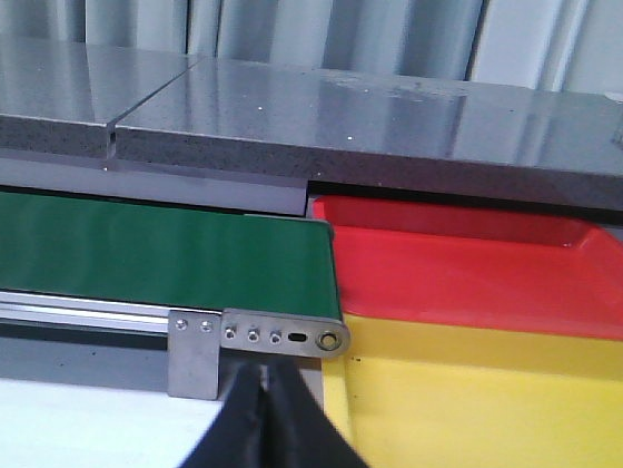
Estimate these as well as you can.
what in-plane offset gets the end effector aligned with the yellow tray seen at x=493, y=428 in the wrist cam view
Right by 14.5cm / down by 16.2cm.
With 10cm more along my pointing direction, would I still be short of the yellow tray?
Yes.
